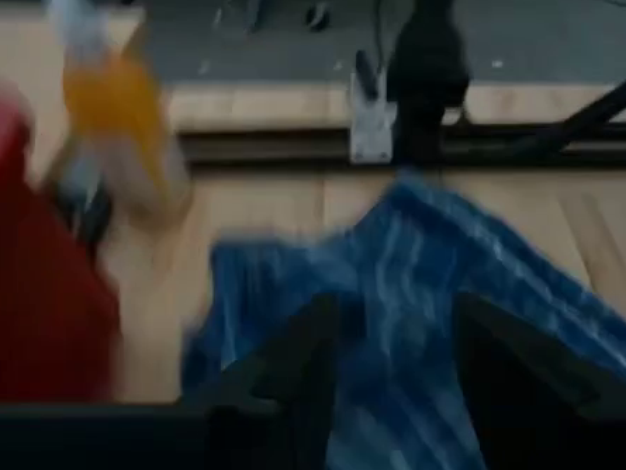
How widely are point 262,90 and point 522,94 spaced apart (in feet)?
1.27

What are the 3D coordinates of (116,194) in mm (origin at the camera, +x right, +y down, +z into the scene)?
(-207, -42, 505)

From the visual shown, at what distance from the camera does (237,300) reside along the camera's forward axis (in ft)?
0.85

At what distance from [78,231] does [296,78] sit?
190.0 cm

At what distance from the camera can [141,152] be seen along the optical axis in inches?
18.10

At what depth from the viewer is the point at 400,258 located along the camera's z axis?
0.982 ft

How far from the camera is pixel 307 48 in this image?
7.937 feet

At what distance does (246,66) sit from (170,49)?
0.46 meters

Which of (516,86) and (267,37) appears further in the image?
(267,37)

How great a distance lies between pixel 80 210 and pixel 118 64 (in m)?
0.19

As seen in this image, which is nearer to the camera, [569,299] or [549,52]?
[569,299]

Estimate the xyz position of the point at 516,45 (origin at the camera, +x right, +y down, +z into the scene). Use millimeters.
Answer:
(1134, -1054, 2423)

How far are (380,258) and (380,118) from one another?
0.35 m

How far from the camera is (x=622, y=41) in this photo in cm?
237.3

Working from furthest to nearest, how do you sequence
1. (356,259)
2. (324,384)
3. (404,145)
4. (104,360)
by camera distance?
(404,145) > (104,360) > (356,259) > (324,384)

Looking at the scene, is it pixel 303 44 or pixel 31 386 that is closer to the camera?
pixel 31 386

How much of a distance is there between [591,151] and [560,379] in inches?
23.33

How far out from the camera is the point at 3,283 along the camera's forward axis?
26.5 cm

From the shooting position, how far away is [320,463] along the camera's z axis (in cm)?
8.2

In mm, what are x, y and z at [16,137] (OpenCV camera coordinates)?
(-159, -53, 262)

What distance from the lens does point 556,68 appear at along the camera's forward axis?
2.26 meters

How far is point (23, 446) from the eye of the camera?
0.04 metres

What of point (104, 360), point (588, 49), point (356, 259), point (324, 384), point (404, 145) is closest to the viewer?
point (324, 384)
